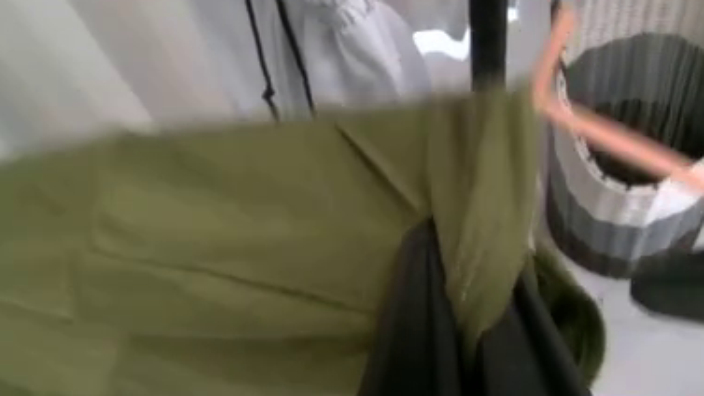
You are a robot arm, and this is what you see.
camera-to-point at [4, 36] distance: 1.035 metres.
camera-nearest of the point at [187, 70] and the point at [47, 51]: The point at [47, 51].
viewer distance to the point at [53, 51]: 1.097 metres.
